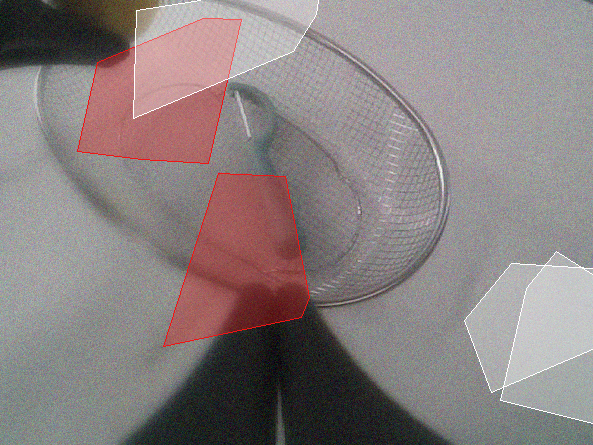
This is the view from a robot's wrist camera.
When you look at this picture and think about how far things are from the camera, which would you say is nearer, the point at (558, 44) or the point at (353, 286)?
The point at (353, 286)

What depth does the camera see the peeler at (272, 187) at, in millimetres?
443 mm

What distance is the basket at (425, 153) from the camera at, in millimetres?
405 mm

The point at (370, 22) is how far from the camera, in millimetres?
564 mm

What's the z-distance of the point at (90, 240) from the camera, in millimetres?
413 mm

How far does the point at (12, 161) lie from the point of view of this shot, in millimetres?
436 mm

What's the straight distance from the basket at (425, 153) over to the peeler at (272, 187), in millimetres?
117 mm

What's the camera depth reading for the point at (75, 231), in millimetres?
414 mm

